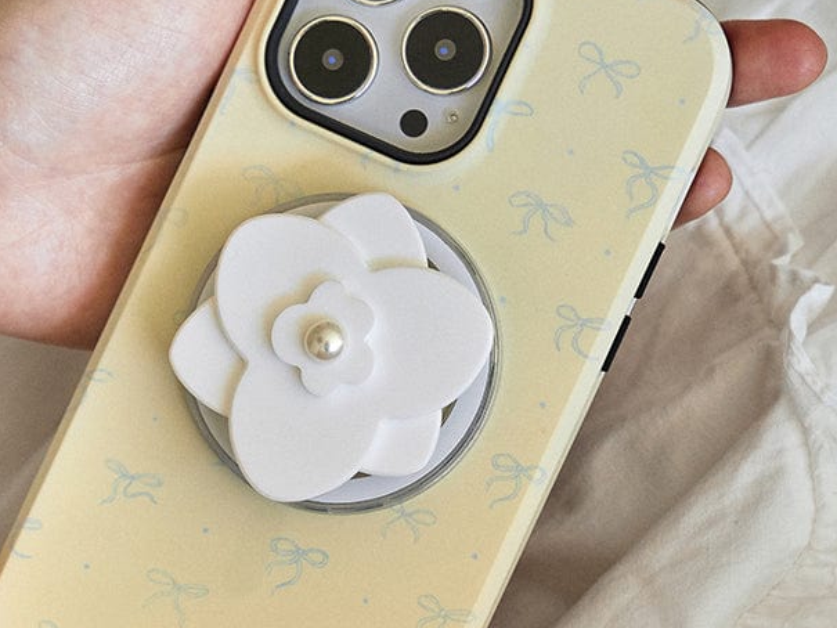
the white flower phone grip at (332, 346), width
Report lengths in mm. 51 mm
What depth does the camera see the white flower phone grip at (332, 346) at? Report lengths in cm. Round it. 37 cm
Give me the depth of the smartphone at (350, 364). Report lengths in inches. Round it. 15 in
